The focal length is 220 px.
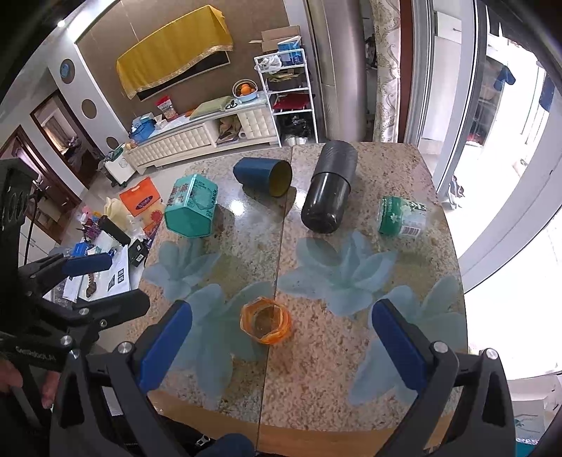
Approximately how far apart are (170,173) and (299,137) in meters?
1.36

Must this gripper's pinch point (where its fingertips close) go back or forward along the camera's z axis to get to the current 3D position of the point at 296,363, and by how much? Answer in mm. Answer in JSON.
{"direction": "forward", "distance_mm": 148}

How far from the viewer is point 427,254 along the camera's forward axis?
1.025ft

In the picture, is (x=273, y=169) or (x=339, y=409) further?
(x=273, y=169)

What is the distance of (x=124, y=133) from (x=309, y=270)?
287.0 centimetres

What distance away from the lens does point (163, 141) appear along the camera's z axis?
176.8 cm

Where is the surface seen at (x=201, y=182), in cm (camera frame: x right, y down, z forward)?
(-16.0, -11.2, 39.4)

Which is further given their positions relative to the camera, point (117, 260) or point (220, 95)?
point (220, 95)

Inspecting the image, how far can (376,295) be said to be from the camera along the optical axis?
30.3 cm

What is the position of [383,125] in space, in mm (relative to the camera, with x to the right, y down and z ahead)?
(703, -798, 1247)

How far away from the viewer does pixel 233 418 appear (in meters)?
0.24

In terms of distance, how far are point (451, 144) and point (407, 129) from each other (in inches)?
25.15

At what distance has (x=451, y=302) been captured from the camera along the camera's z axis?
261mm

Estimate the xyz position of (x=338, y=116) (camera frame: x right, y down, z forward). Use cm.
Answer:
(40.6, -89.8, 136.5)

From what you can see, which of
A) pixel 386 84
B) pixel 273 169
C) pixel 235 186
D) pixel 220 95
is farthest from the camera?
pixel 220 95

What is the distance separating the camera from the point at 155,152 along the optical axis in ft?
6.19

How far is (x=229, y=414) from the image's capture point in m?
0.25

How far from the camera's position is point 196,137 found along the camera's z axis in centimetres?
174.5

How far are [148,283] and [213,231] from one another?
0.637 ft

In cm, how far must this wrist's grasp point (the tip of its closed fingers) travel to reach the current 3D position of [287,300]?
21.0

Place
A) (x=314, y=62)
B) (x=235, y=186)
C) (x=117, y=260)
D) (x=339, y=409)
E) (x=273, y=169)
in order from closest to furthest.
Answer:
(x=339, y=409) → (x=273, y=169) → (x=235, y=186) → (x=117, y=260) → (x=314, y=62)

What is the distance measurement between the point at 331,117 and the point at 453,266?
148.6 cm

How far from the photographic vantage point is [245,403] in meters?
0.26

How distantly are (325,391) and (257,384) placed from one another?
0.334 feet

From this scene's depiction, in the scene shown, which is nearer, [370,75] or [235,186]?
[235,186]

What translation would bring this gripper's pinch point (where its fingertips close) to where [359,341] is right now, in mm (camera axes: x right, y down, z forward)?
(110, 111, 146)

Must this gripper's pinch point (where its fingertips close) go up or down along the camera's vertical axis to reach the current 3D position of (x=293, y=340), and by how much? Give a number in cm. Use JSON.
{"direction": "down", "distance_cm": 11.3}
